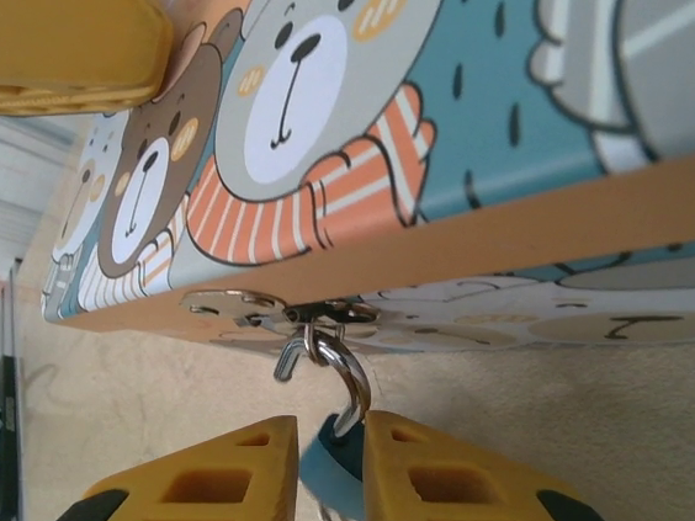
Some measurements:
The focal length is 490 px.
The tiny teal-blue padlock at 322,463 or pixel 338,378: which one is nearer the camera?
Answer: The tiny teal-blue padlock at 322,463.
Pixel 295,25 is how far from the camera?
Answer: Around 2.7 inches.
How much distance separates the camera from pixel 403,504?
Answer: Around 2.4 inches.
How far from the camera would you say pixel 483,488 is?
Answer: Around 2.7 inches.
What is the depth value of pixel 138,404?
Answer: Around 9.2 inches.
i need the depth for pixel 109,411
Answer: Around 10.2 inches.
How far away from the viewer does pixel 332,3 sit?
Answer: Around 2.5 inches.
